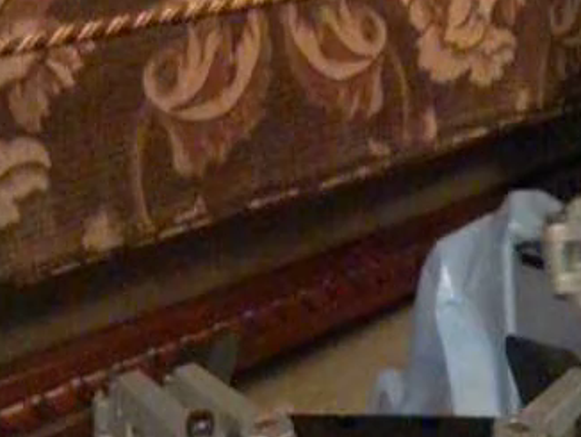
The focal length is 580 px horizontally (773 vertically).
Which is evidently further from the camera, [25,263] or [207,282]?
[207,282]

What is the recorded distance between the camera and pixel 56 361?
0.644 metres

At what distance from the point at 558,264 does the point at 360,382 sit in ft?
2.098

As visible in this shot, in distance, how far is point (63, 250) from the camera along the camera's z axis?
0.535m

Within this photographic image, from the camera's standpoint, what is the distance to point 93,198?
53.3 centimetres

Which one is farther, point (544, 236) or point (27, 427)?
point (27, 427)

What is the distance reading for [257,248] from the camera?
745 mm

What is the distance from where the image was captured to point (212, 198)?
0.593 m

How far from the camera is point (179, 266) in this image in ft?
2.280

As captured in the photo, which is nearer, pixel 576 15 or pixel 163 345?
pixel 163 345

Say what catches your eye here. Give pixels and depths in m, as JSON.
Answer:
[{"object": "bag", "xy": [466, 313], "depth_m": 0.274}]

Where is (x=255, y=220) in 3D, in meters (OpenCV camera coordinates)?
(-0.041, 0.000, 0.732)

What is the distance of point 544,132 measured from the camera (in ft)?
3.307

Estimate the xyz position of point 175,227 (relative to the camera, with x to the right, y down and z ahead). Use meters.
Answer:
(-0.110, 0.005, 0.585)

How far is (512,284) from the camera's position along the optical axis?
0.872ft

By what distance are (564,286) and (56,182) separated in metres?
0.420

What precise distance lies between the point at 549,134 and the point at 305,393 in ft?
1.866

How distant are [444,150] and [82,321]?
18.03 inches
